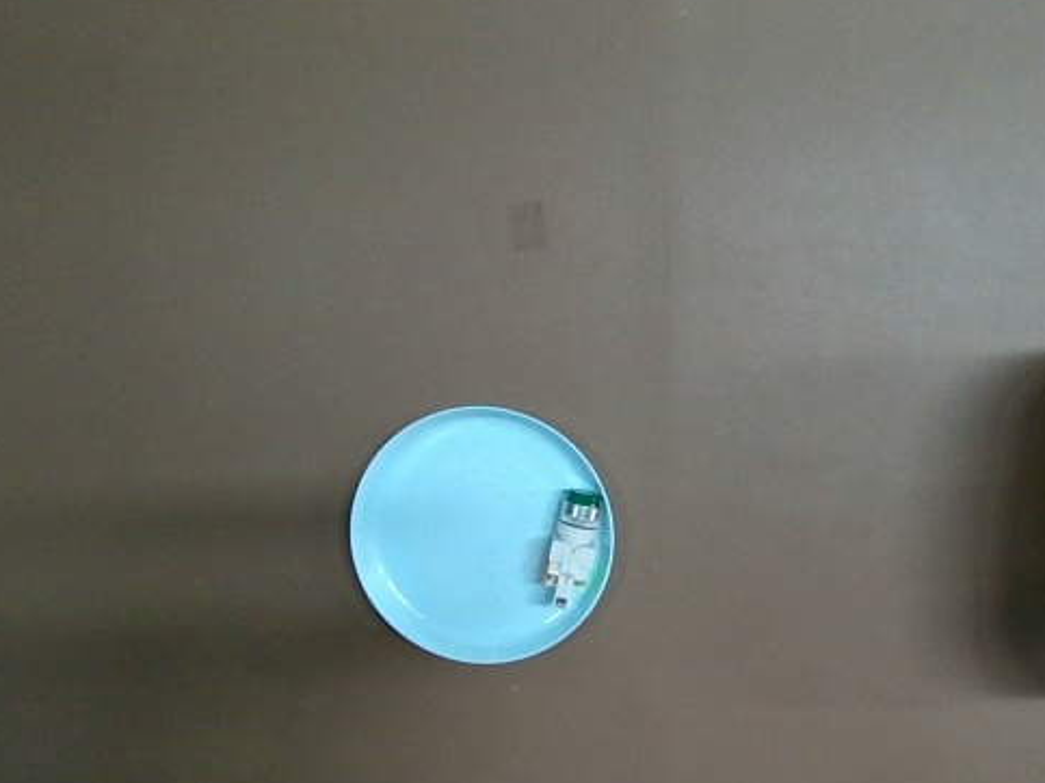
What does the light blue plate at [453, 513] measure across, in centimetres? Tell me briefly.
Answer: To fit around the light blue plate at [453, 513], the fingers should spread 18.5 centimetres.
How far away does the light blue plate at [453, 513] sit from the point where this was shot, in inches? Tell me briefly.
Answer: The depth of the light blue plate at [453, 513] is 23.6 inches.
